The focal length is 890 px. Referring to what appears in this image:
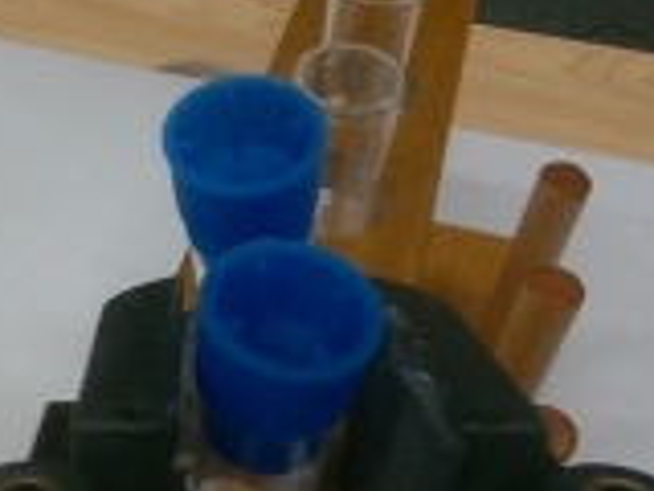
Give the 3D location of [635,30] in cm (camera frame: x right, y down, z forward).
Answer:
(48.7, -34.2, 155.6)

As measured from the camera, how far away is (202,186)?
0.073 m

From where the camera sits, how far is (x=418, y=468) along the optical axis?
78mm

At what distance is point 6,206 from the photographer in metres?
0.258

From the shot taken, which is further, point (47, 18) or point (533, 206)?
point (47, 18)

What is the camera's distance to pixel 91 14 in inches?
14.66

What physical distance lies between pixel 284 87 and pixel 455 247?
6.46 inches

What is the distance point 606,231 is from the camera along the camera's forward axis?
0.274 meters

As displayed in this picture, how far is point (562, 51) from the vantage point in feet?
1.234

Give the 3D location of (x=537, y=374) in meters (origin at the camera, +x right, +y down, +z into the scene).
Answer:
(0.036, 0.023, 0.162)

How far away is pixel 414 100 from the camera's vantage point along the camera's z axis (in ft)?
0.536

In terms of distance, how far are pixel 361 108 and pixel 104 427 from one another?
0.071 metres

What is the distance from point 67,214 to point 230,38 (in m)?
0.137

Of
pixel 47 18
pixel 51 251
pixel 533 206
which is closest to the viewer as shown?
pixel 533 206

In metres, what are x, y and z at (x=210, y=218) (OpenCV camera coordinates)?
(-0.010, -0.002, 0.075)

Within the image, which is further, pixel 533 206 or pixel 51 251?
pixel 51 251

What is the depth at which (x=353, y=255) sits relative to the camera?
5.26 inches

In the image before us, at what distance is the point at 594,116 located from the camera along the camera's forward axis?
0.347 metres

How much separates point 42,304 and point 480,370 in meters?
0.175

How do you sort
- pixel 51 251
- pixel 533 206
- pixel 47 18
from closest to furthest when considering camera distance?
pixel 533 206
pixel 51 251
pixel 47 18

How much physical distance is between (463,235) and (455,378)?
0.163 meters

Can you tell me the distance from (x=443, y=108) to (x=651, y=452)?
0.107 meters
